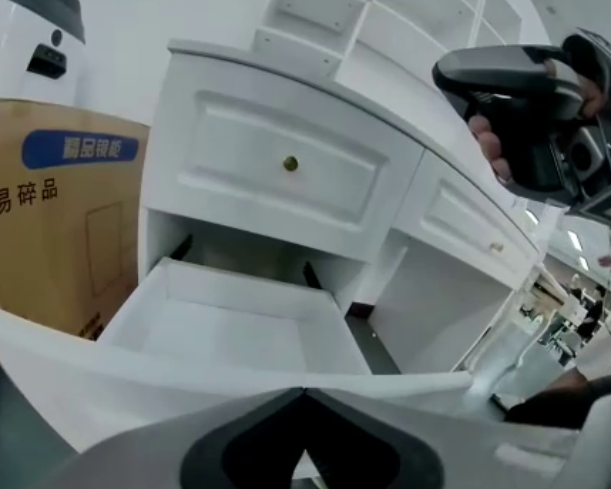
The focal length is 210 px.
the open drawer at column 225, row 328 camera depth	0.346 metres.
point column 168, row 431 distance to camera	0.049 metres.
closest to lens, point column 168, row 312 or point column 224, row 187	Point column 224, row 187.
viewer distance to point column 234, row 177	0.278 metres.
